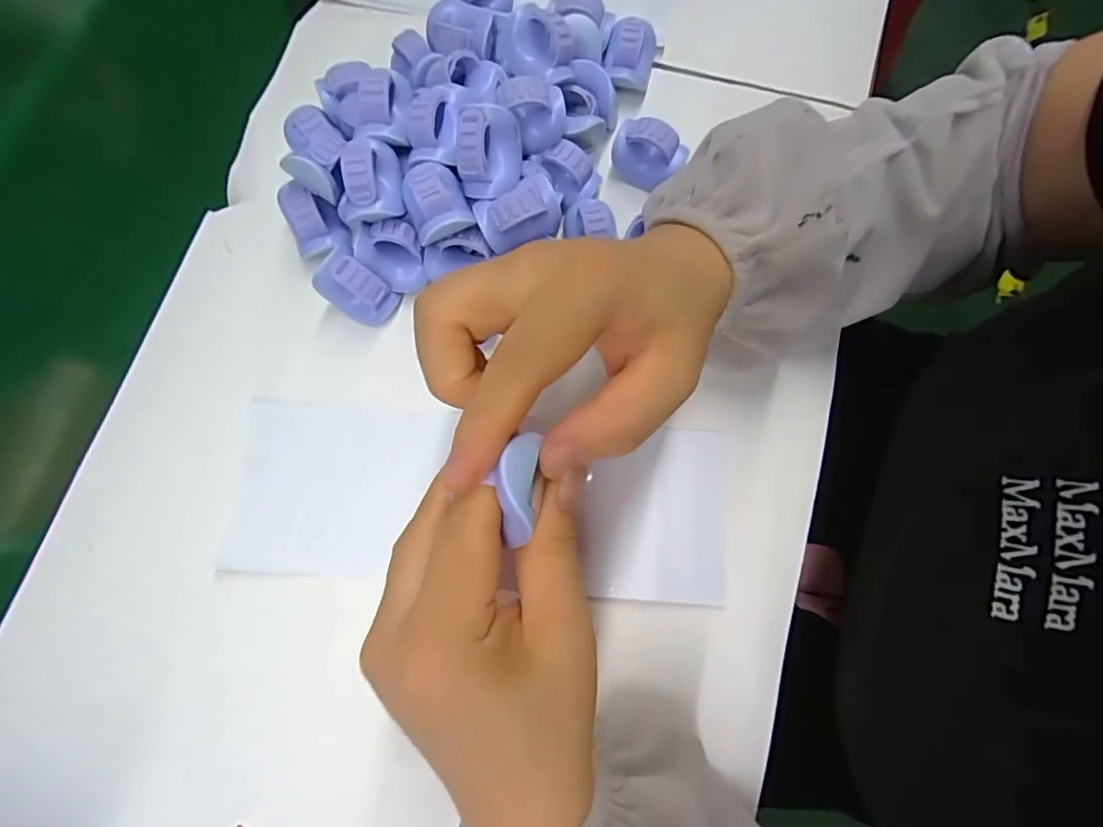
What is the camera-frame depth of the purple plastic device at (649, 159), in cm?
29.5
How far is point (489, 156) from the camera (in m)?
0.25
